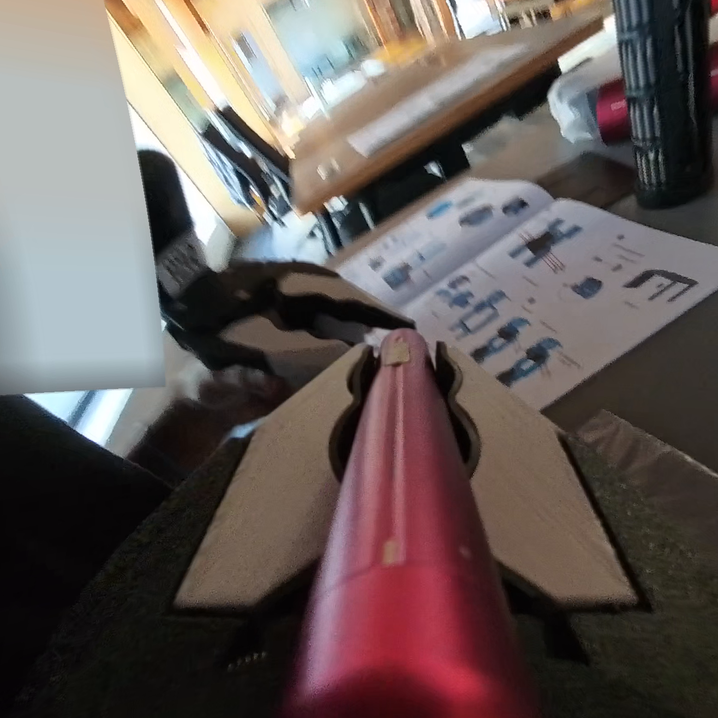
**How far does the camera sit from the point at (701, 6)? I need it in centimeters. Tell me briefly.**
That's 27.1 centimetres.

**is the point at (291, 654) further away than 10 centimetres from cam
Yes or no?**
No.

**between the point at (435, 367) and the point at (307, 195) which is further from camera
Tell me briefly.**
The more distant is the point at (307, 195).

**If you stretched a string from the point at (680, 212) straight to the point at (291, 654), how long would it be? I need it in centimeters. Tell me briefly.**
Approximately 41.0 centimetres.

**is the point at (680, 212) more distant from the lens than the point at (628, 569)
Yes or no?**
Yes.

